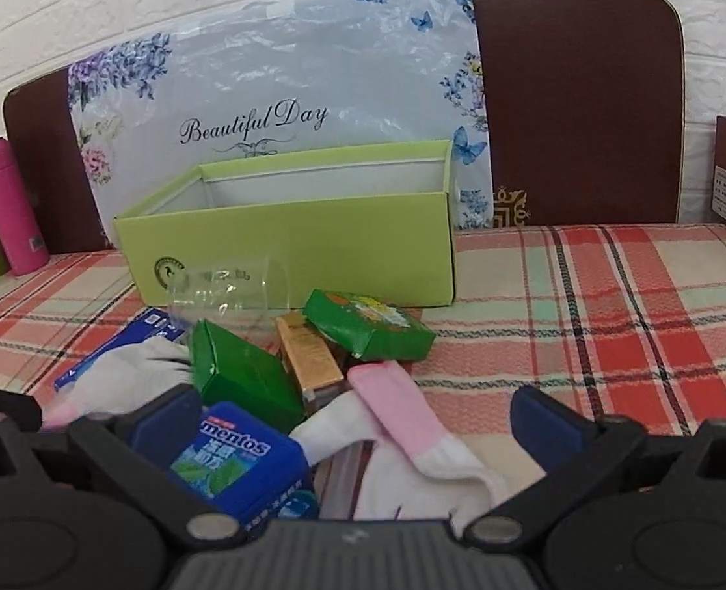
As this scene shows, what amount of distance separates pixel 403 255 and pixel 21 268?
1.827ft

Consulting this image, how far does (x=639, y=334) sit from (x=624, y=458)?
260 millimetres

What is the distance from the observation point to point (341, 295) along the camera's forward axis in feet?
1.031

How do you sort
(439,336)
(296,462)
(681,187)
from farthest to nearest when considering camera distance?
1. (681,187)
2. (439,336)
3. (296,462)

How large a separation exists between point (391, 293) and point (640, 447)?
282 millimetres

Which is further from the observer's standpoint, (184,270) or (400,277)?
(184,270)

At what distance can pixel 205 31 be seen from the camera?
17.00 inches

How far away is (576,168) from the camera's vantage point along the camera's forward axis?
435 mm

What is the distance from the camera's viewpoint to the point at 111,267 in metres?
0.518

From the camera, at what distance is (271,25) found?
42.0 cm

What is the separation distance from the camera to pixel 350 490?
200 millimetres

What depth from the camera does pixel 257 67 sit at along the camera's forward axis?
1.454 feet

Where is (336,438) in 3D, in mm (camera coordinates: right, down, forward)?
(-12, 67, 217)

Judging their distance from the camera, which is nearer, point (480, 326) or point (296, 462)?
point (296, 462)

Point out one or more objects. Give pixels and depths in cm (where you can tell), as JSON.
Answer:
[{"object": "light green box", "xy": [301, 246], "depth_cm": 34.6}, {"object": "tipped clear cup", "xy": [226, 285]}]

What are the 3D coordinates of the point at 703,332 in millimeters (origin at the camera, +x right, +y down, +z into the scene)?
(239, 29, 278)

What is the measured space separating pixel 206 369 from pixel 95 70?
0.454 meters

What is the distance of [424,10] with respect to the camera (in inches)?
15.36
